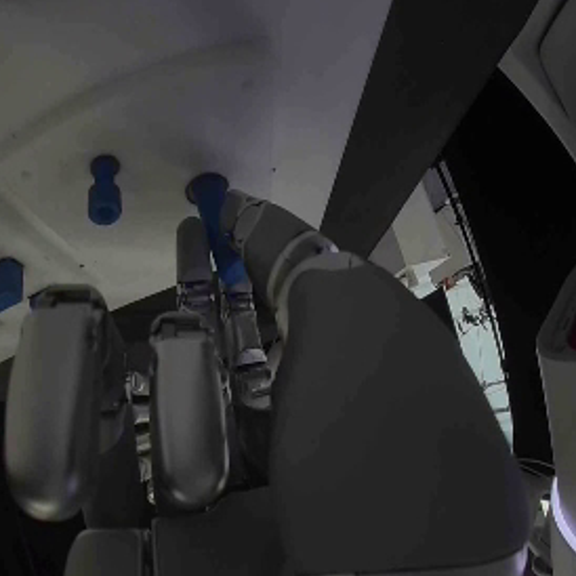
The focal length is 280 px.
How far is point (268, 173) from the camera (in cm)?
14.6
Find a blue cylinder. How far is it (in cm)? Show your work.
Pixel: (104, 196)
Opposite edges: (105, 156), (105, 223)
Apparent size = 223 - 156 = 67 px
Real size ~ 2.2 cm
Distance = focal length * real size / apparent size = 280 * 2.2 / 67 = 9.2 cm
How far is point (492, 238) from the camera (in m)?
0.936
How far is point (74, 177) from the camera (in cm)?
9.1
